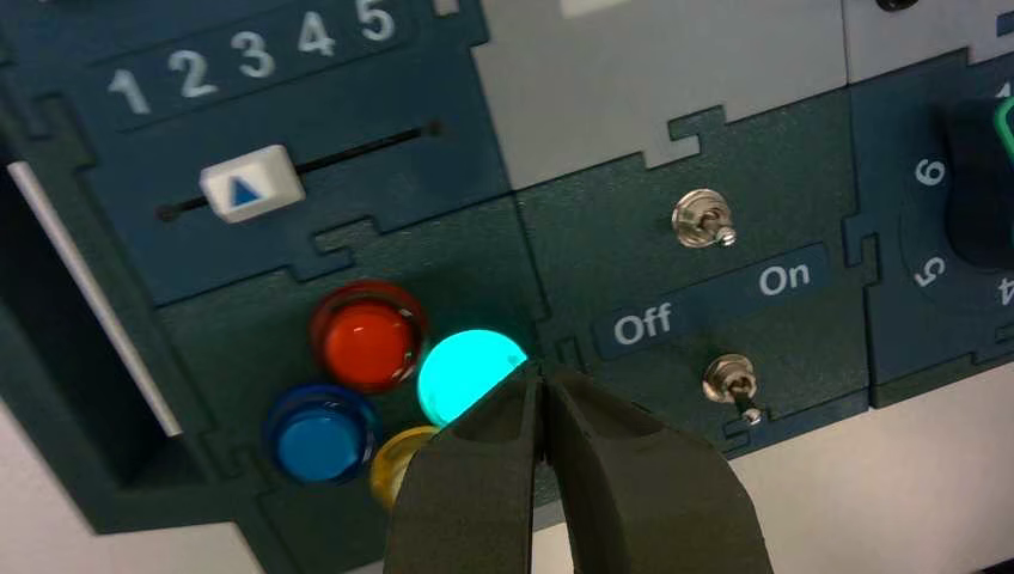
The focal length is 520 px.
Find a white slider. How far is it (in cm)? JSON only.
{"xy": [254, 185], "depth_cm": 11.5}
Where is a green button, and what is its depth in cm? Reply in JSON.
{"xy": [465, 372], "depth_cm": 14.8}
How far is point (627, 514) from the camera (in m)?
0.070
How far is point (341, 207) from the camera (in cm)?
13.4
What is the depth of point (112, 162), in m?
0.123
